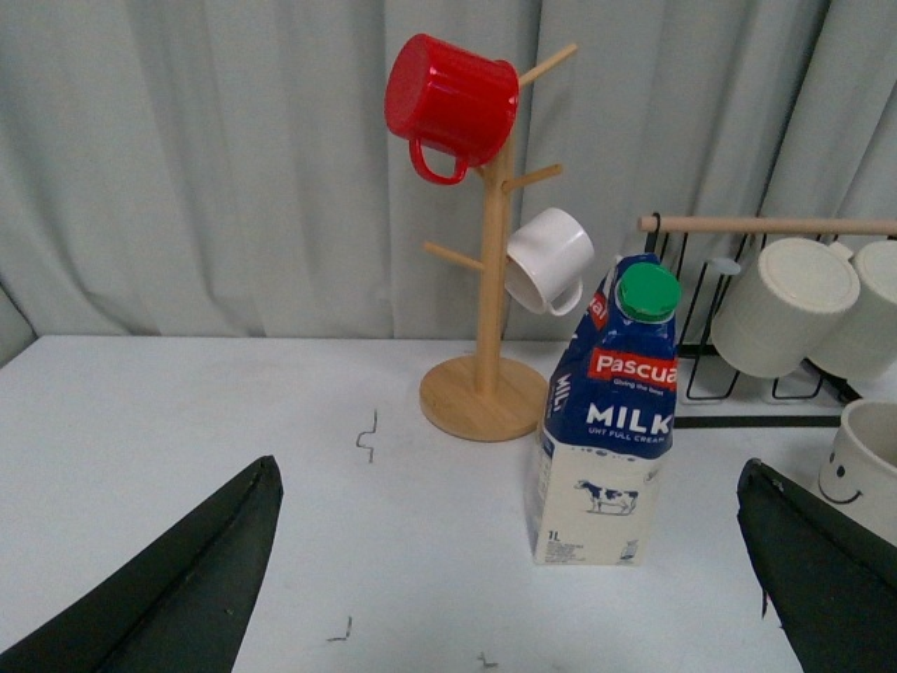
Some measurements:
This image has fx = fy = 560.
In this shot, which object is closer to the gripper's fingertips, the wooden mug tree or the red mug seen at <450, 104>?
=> red mug
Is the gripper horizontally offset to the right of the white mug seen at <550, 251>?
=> No
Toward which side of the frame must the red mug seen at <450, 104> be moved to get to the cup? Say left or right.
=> right
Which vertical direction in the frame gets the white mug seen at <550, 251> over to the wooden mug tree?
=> down
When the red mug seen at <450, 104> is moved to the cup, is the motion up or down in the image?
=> down
